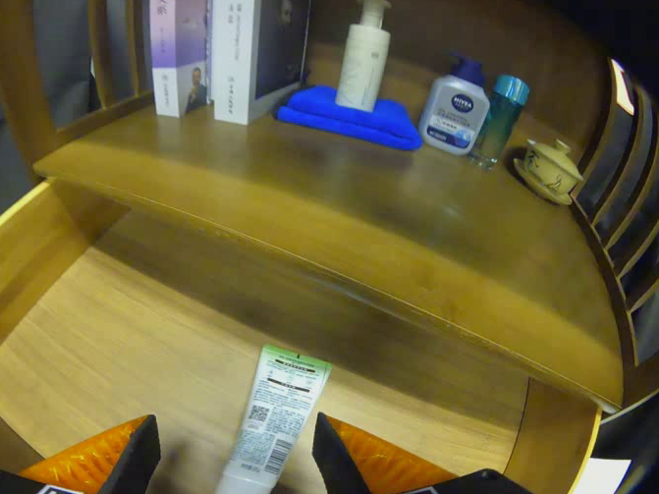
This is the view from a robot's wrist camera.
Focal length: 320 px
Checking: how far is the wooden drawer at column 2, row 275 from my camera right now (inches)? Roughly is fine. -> 6 inches
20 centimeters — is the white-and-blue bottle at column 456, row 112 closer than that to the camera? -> no
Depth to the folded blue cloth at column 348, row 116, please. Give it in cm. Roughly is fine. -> 28 centimeters
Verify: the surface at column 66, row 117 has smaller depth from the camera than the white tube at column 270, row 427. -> no
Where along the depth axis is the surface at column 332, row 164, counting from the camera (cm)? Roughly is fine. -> 24 centimeters
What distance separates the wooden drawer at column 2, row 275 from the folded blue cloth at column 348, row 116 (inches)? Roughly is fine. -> 14 inches
